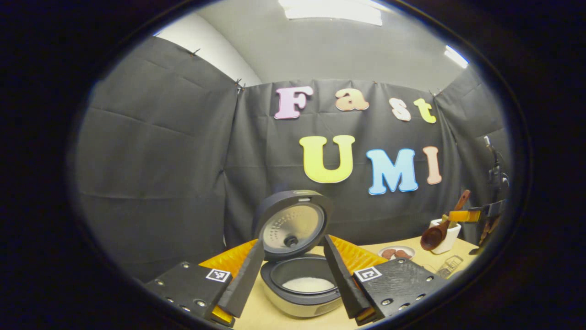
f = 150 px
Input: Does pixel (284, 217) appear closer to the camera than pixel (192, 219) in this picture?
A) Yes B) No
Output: A)
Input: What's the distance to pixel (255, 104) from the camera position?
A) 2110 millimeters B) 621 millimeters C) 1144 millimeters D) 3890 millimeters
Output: C)
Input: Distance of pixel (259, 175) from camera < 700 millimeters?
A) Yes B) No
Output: B)
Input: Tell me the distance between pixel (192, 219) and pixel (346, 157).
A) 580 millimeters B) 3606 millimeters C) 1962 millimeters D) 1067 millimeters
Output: D)
